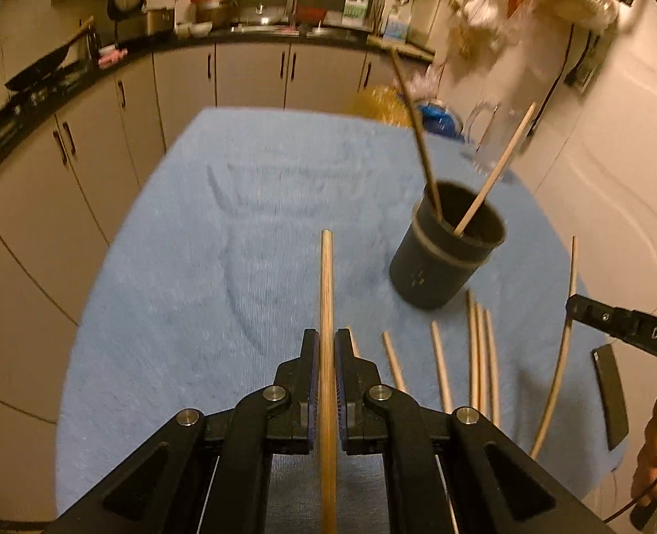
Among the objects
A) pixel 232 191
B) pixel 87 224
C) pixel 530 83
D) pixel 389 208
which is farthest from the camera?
pixel 87 224

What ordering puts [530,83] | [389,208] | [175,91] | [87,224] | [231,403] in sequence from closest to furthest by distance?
[231,403]
[389,208]
[530,83]
[87,224]
[175,91]

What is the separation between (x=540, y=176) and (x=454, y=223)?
58.5 cm

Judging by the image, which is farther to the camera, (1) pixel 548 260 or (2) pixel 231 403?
(1) pixel 548 260

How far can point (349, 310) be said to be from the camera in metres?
0.25

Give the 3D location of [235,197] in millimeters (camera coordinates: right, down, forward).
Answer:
(-111, -83, 315)

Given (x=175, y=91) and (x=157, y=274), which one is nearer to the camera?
(x=157, y=274)

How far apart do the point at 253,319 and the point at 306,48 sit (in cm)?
134.1

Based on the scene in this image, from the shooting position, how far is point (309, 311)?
24.3cm

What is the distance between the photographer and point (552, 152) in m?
0.51

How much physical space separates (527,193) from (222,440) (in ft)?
2.16

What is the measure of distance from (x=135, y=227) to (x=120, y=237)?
22 mm

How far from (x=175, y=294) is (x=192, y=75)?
1.41 m

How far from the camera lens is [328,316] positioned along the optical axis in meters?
0.13

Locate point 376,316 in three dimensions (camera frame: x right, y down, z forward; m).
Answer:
(0.044, 0.045, 0.251)

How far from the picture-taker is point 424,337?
0.24m

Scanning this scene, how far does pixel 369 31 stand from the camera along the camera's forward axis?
1288 millimetres

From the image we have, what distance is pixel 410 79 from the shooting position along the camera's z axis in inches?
45.00

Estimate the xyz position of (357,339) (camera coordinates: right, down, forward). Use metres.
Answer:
(0.025, 0.062, 0.234)

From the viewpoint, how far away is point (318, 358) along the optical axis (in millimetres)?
105

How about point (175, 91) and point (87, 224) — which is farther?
point (175, 91)

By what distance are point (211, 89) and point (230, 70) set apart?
0.473ft

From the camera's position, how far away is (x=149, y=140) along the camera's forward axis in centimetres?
116.6
